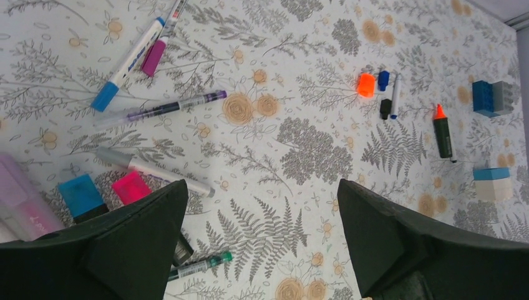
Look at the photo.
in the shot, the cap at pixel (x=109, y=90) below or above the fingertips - above
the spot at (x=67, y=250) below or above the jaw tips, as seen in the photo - below
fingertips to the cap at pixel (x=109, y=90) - 208 mm
